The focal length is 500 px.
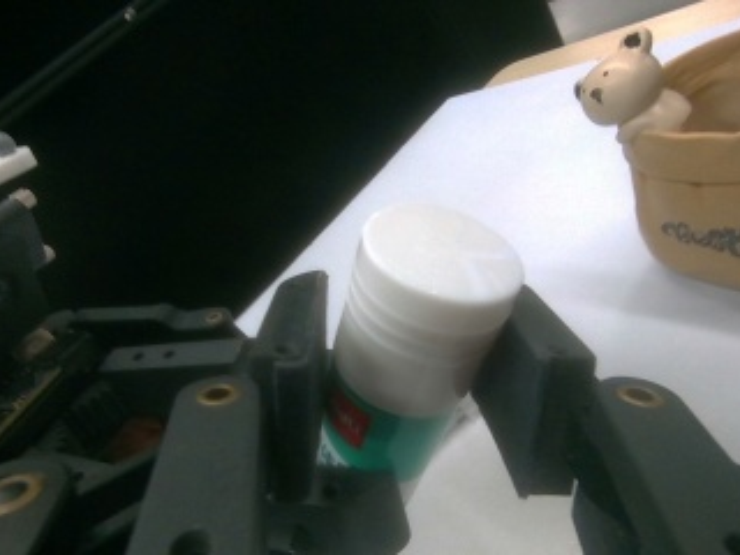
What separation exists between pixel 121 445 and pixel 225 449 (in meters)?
0.104

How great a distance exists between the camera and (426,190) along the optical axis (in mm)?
446

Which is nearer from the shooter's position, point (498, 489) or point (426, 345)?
point (426, 345)

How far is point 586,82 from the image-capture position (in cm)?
18.7

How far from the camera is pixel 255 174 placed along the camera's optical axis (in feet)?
3.532

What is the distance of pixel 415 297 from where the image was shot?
0.073 m

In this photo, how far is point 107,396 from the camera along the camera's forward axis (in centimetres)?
13.8

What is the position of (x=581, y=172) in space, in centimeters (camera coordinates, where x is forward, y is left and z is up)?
(32.8, -13.6, 6.8)

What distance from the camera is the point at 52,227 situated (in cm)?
91.4

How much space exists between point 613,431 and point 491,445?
16.6 cm

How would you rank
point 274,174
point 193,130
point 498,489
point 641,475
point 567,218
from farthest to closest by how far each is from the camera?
1. point 274,174
2. point 193,130
3. point 567,218
4. point 498,489
5. point 641,475

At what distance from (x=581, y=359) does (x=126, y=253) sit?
104.1 cm

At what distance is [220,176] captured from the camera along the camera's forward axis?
3.419 feet

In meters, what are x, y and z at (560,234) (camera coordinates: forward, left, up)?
(0.294, -0.110, 0.025)

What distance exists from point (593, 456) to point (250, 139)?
3.548ft

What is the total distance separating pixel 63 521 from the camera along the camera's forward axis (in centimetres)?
5.4

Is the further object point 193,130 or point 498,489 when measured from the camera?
point 193,130

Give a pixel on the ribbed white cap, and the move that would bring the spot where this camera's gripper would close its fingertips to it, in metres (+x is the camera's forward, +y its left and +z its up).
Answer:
(431, 308), offset (-0.040, -0.004, 0.004)
